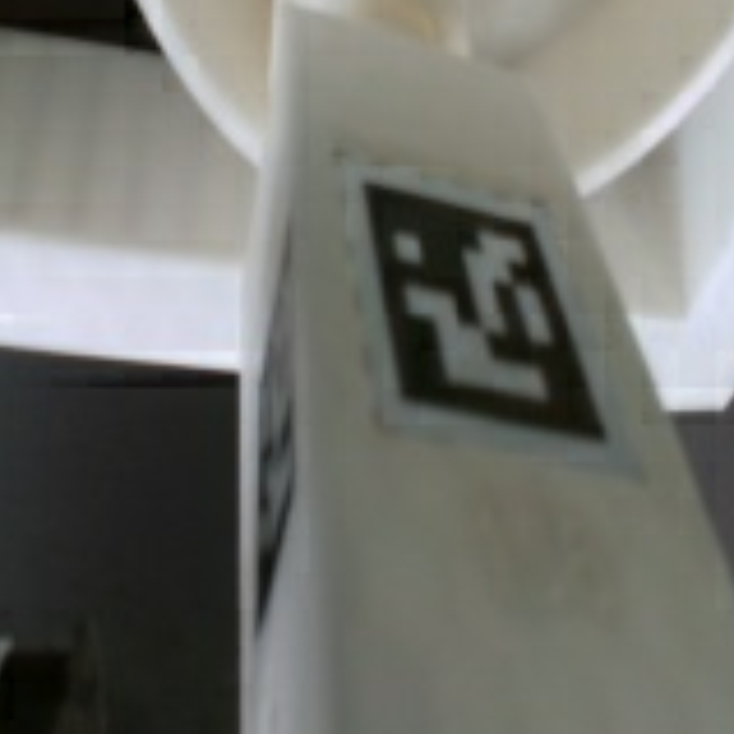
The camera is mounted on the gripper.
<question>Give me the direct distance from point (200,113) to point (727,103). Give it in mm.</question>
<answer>101 mm.</answer>
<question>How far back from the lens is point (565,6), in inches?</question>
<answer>5.3 in.</answer>
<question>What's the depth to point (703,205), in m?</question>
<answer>0.144 m.</answer>
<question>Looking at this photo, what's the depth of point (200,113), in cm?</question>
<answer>14.6 cm.</answer>
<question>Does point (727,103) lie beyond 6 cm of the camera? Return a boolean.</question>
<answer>True</answer>
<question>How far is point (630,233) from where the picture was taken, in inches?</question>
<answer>6.0 in.</answer>
